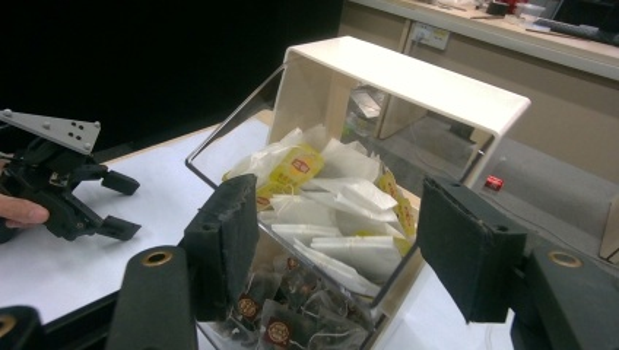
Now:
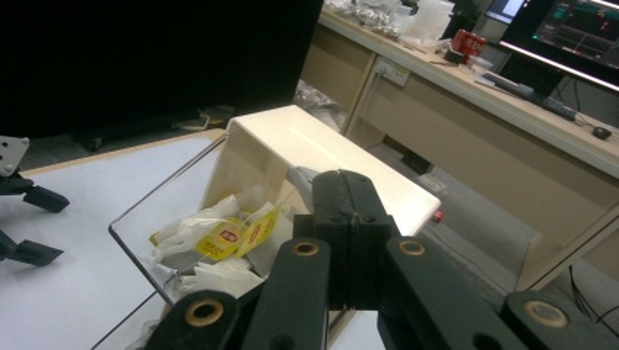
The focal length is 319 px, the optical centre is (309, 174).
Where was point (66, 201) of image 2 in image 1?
[137, 183]
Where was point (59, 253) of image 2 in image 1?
[137, 227]
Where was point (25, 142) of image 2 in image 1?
[97, 125]
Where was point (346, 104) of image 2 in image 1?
hidden
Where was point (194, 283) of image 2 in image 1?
[271, 218]
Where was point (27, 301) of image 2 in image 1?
[117, 270]
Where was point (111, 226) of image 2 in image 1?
[188, 160]
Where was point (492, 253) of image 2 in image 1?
[566, 216]
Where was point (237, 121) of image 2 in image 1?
[295, 49]
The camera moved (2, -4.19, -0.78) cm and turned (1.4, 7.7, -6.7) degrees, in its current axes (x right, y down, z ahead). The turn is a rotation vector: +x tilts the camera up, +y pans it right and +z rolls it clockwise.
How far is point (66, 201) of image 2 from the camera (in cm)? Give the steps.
In image 1: (137, 183)
Lens distortion: small
Without the rotation = (137, 183) rotated by (-1.4, -7.7, 6.7) degrees = (77, 167)
Disparity in y = 167 − 201 = -34 px
Pixels from centre = 167 − 174 = -7 px
Depth = (focal length × move down − pixels from centre × move ahead) ÷ disparity = (319 × (-4.19) − (-7) × (-0.78)) ÷ (-34) = (-1336.61 − 5.46) ÷ (-34) = -1342.07 ÷ (-34) = 39.5 cm
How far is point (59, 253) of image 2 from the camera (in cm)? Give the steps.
In image 1: (137, 227)
Lens distortion: small
Without the rotation = (137, 227) rotated by (-1.4, -7.7, 6.7) degrees = (70, 215)
Disparity in y = 215 − 253 = -38 px
Pixels from centre = 215 − 174 = 41 px
Depth = (focal length × move down − pixels from centre × move ahead) ÷ disparity = (319 × (-4.19) − 41 × (-0.78)) ÷ (-38) = (-1336.61 − (-31.98)) ÷ (-38) = -1304.63 ÷ (-38) = 34.3 cm
